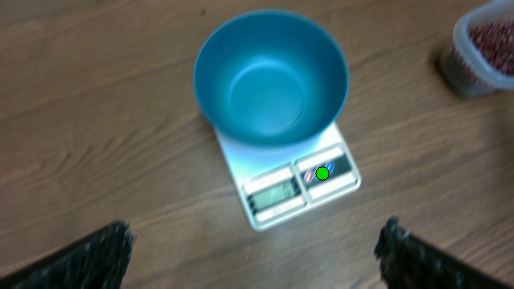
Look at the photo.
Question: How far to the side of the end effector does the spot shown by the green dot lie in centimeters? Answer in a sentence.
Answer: Measured left/right from the fingertips, the spot shown by the green dot sits 8.3 cm to the right.

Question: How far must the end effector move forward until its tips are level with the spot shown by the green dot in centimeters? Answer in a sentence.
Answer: The axial distance from the jaws to the spot shown by the green dot is 21.4 cm.

